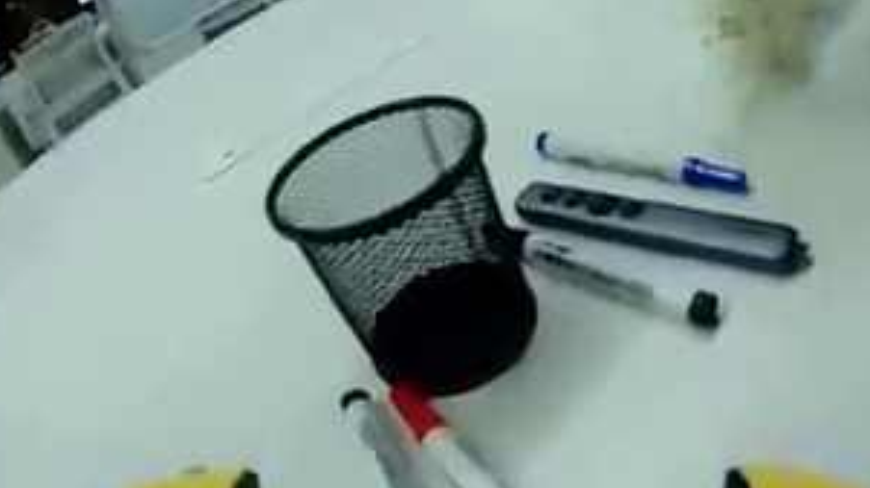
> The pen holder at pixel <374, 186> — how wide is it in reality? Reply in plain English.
Probably around 0.071 m.
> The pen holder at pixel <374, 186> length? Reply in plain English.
It measures roughly 0.127 m.
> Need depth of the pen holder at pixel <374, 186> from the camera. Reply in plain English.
Estimated at 0.265 m.
